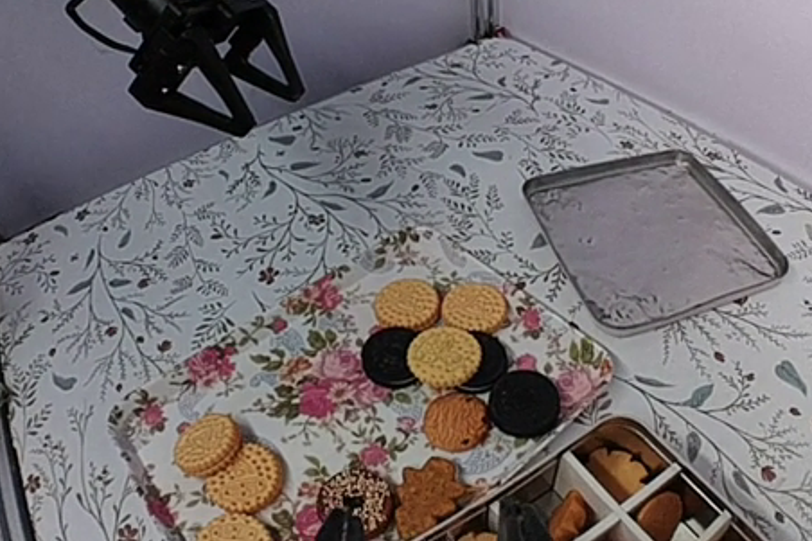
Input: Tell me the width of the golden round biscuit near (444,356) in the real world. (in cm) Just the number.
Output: 4.6
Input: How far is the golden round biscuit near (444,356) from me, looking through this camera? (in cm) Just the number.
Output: 39.0
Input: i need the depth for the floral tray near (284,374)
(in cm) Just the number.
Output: 41.0
